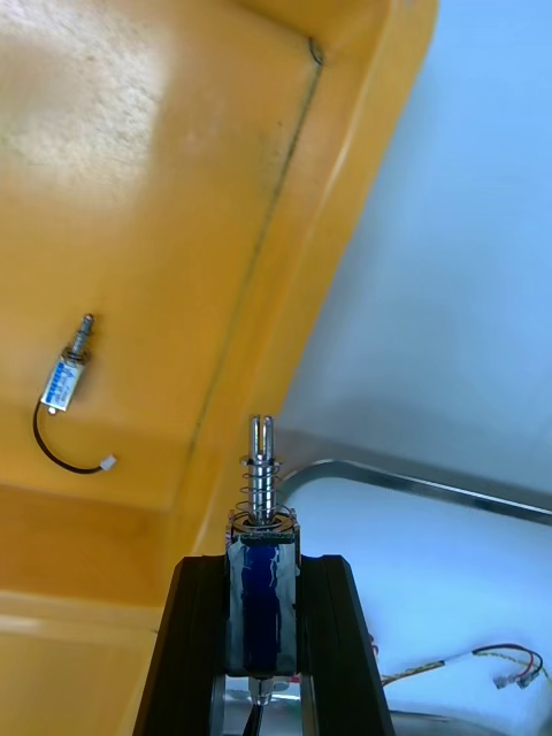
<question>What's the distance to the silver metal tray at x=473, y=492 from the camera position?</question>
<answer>I'd estimate 27.5 cm.</answer>
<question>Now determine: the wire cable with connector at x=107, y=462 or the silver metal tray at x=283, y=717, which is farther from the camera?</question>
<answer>That would be the silver metal tray.</answer>
